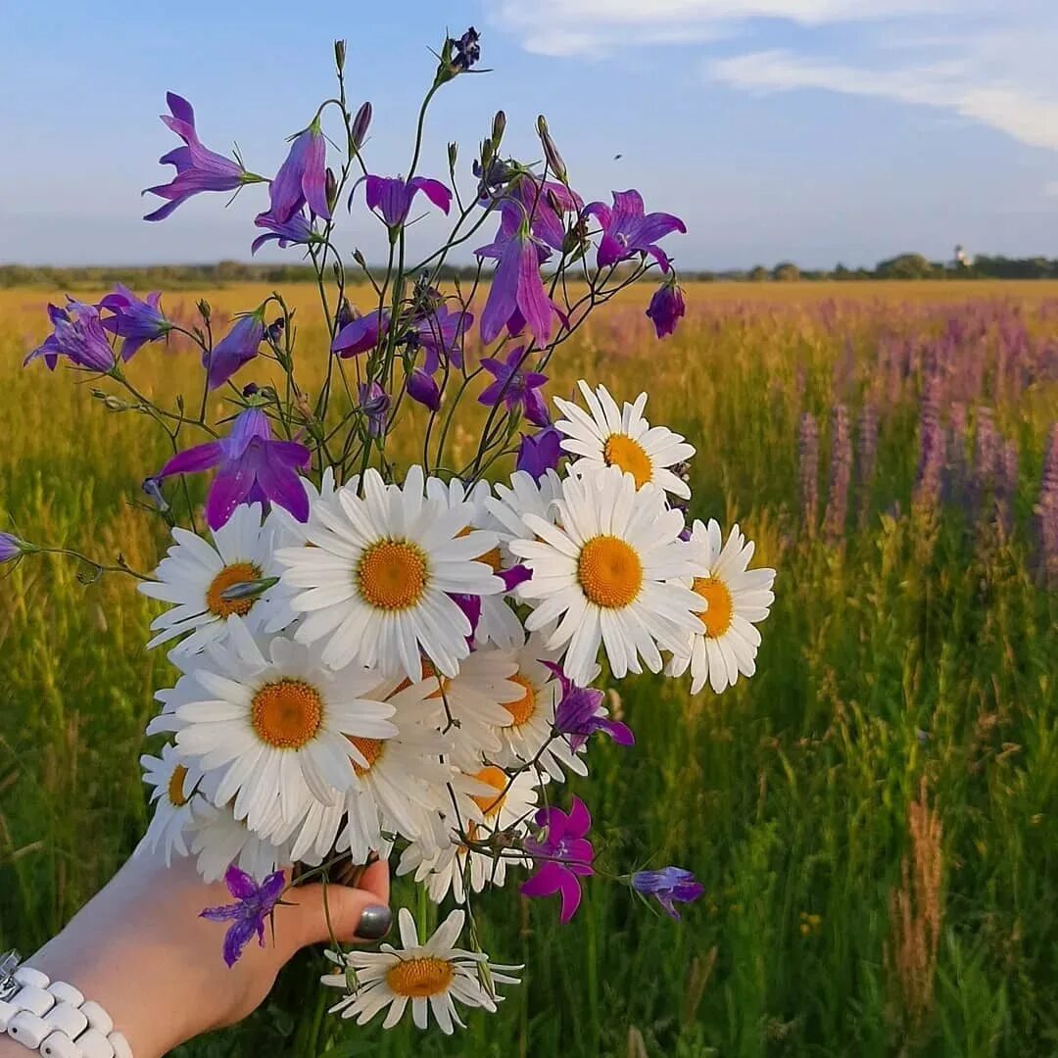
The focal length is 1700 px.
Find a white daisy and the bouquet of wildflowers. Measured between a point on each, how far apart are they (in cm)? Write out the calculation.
White daisy: pixel (389, 577), depth ≈ 47.8 cm
Bouquet of wildflowers: pixel (414, 563), depth ≈ 48.0 cm
Offset across the image ≈ 0.8 cm
Depth offset = 48.0 - 47.8 = 0.2 cm
Distance = sqrt(offset across the image^2 + depth offset^2) = sqrt(0.8^2 + 0.2^2) = 0.8 cm
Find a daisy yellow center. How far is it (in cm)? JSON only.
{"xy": [287, 713], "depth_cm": 48.0}
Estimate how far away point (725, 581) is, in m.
0.55
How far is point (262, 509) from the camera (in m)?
0.52
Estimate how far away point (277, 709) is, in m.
0.48
